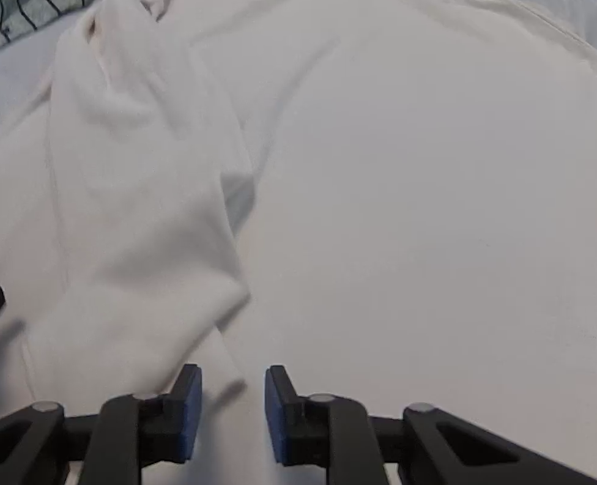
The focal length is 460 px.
Estimate how far from the lens the point at <558, 394> is.
Answer: 0.193 m
Estimate how far from the lens the point at <323, 175> is.
Answer: 0.256 m
which of the point at <474, 149> and the point at <168, 440> does the camera see from farther away
Answer: The point at <474, 149>
